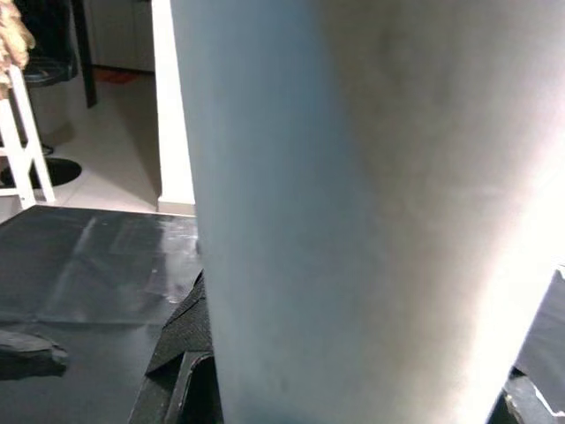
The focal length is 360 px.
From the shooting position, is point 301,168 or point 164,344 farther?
point 164,344

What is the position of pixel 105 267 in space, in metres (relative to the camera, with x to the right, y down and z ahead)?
(-0.175, 0.057, 0.344)

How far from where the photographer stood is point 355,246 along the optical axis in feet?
0.154

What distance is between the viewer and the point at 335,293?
50mm

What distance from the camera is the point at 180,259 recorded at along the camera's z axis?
14.46 inches

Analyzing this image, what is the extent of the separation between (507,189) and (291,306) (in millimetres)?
32

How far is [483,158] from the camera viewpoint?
0.139 ft

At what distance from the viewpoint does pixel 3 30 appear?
1.012 metres

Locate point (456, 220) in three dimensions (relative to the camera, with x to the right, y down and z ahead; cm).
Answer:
(2.2, 0.1, 4.5)

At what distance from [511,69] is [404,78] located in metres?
0.012

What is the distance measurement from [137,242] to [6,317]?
0.420ft

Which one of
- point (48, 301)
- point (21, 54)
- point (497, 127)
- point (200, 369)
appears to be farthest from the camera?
point (21, 54)

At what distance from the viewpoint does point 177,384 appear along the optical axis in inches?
2.37

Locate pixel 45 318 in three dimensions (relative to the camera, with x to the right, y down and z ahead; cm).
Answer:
(-19.4, 8.8, 28.6)

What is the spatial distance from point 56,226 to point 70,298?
4.75 inches

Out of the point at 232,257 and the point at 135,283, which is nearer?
the point at 232,257

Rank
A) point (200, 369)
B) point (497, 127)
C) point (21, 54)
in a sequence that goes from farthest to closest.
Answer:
point (21, 54) → point (200, 369) → point (497, 127)

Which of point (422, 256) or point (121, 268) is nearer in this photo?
point (422, 256)

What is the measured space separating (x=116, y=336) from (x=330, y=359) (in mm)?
277

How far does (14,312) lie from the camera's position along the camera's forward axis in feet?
0.945

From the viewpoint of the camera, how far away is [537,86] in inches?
1.58

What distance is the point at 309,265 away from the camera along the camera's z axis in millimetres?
49
